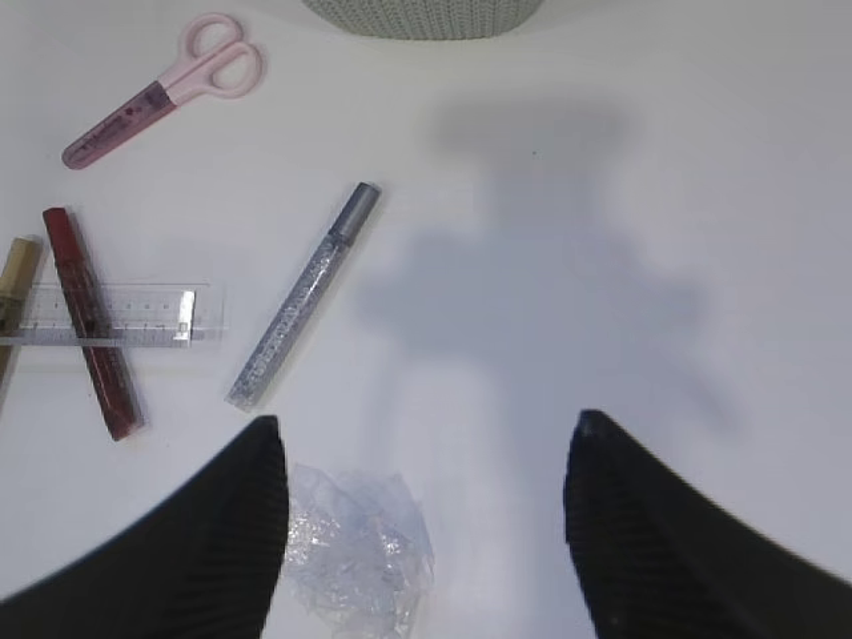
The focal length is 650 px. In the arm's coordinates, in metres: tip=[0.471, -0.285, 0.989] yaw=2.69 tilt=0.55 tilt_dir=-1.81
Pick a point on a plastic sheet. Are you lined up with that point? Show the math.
Plastic sheet: at (353, 546)
Where the gripper would land: (467, 392)
Gap right in the picture ~ -0.055 m
Gap up in the picture ~ -0.071 m
Picture right, in the arm's axes = (cos(yaw), sin(yaw)) = (cos(2.69), sin(2.69)) = (-0.900, 0.436)
Picture up, in the arm's axes = (-sin(yaw), cos(yaw)) = (-0.436, -0.900)
Move = gap right * picture right + gap up * picture up = -0.055 * (-0.900, 0.436) + (-0.071) * (-0.436, -0.900) = (0.080, 0.040) m
Goal = tip + move = (0.471, -0.285) + (0.080, 0.040) = (0.551, -0.245) m
Distance to move = sqrt(0.080**2 + 0.040**2) = 0.089 m
Lined up (within 0.02 m)? 0.089 >= 0.02, so no
